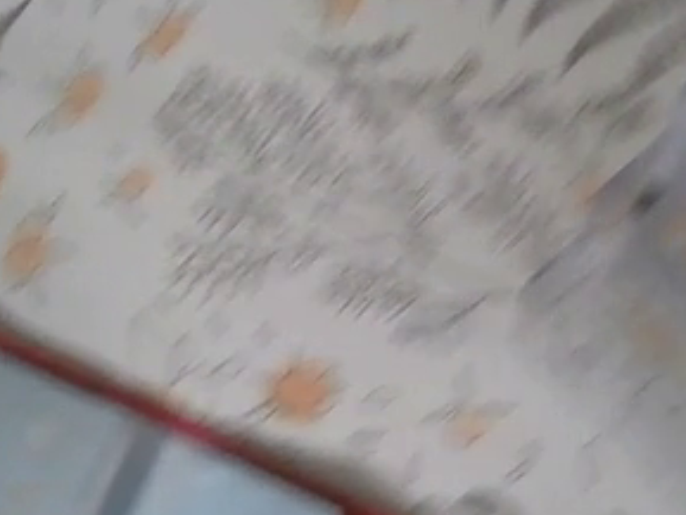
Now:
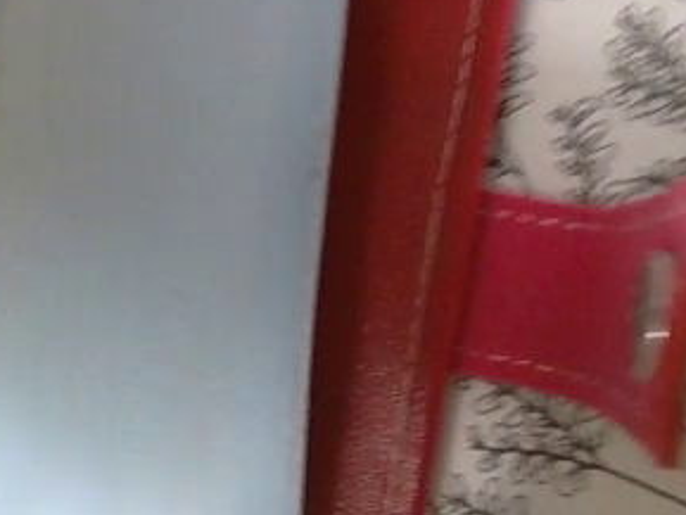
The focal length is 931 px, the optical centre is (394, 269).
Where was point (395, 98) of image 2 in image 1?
out of view
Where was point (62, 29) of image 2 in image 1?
out of view
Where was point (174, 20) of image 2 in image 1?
out of view
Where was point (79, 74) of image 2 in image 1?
out of view
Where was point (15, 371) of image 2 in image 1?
out of view
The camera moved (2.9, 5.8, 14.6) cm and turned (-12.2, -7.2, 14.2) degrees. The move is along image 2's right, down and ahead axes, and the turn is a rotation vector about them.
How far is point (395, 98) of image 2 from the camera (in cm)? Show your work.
Match in image 1: out of view, so can't triangulate
Estimated depth ≈ 10.9 cm
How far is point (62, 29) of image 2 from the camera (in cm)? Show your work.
Match in image 1: out of view, so can't triangulate
Estimated depth ≈ 11.7 cm
